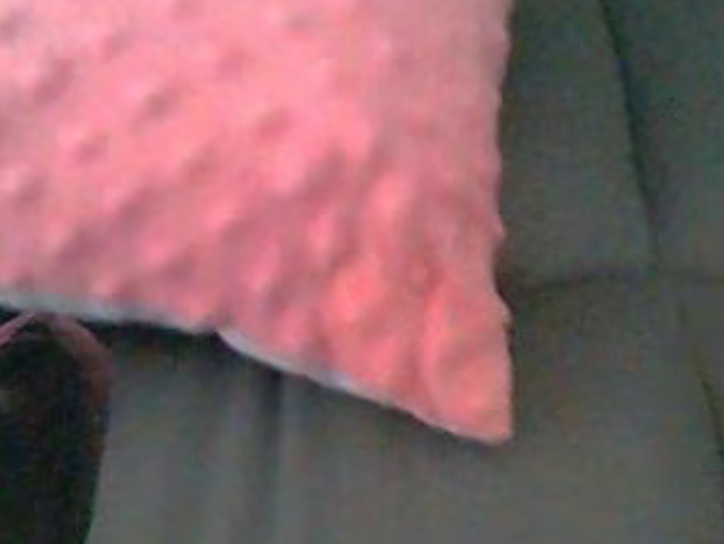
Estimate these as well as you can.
The surface at (x=149, y=457) has a depth from the camera of 25.4 cm.
The z-distance from the camera to the surface at (x=686, y=40) is 43.5 cm.
From the viewpoint, the surface at (x=637, y=337) is farther than the surface at (x=301, y=347) by approximately 5.1 cm.
Measured from the camera, the surface at (x=691, y=345) is 30.5 cm away.
Of the surface at (x=676, y=135) and the surface at (x=362, y=45), the one with the larger depth is the surface at (x=676, y=135).
